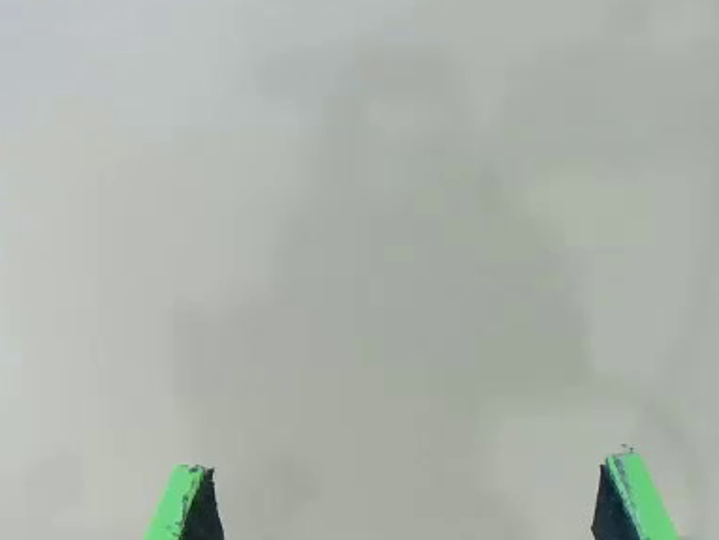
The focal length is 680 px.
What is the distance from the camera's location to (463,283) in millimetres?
255

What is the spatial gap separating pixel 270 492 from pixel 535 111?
0.18 metres

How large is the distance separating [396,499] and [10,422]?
17.9cm

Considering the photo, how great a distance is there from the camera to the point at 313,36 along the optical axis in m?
0.28

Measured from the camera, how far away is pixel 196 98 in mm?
287

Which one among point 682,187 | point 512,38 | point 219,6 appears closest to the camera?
point 682,187

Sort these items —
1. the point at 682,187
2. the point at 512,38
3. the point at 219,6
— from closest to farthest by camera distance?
the point at 682,187, the point at 512,38, the point at 219,6

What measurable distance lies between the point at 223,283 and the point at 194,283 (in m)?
0.01

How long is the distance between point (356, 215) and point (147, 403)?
0.12 m

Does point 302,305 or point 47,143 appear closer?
point 302,305

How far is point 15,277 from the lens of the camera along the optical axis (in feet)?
0.95

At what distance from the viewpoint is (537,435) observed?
0.24 meters

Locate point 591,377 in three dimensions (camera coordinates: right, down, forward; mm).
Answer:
(86, 40, 241)

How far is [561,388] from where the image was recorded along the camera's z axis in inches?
9.55

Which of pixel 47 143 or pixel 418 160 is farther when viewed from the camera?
pixel 47 143

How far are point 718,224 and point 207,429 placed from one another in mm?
217

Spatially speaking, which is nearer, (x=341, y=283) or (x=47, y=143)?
(x=341, y=283)

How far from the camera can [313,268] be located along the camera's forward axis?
0.27 metres

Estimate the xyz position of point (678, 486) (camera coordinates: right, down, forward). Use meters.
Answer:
(0.119, 0.082, 0.229)

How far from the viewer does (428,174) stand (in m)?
0.26

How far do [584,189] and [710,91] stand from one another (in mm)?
71

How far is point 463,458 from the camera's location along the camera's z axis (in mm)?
245

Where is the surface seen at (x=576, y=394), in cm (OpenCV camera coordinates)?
(8.0, 4.6, 24.1)
